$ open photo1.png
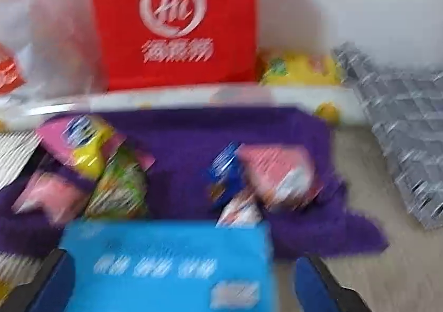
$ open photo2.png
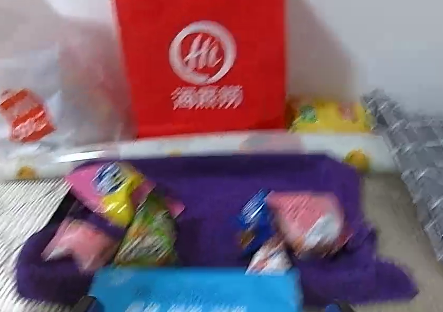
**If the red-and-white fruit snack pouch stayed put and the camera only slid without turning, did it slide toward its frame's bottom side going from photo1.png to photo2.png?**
no

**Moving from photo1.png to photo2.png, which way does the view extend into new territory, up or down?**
up

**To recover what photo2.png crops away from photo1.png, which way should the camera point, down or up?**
down

